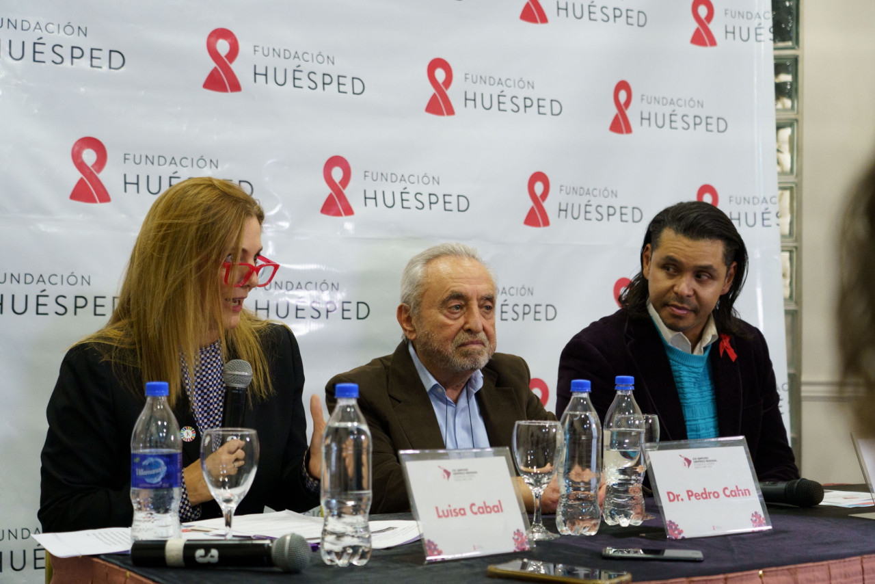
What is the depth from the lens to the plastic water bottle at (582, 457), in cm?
346.7
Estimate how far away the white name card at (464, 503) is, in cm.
323.7
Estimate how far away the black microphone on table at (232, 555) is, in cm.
315.6
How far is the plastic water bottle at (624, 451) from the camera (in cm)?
357.6
